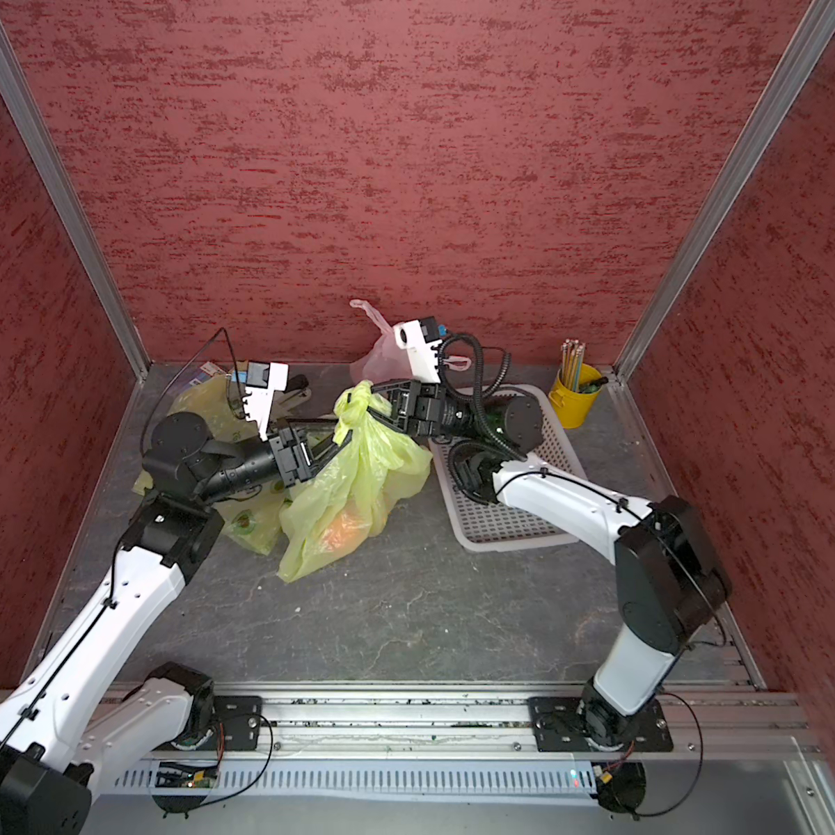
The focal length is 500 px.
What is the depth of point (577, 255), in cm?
102.6
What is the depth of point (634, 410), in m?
1.220
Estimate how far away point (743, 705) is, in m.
0.790
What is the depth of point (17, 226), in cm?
81.9
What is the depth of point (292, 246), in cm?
100.9
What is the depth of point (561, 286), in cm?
108.2
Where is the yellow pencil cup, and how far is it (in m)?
(575, 409), 1.071 m
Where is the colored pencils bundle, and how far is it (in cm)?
(573, 351), 102.4 cm
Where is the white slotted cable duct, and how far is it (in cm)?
(136, 777), 71.6 cm
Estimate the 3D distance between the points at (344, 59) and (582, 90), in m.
0.380
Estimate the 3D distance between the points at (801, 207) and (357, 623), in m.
0.963
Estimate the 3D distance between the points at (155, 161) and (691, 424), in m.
1.145
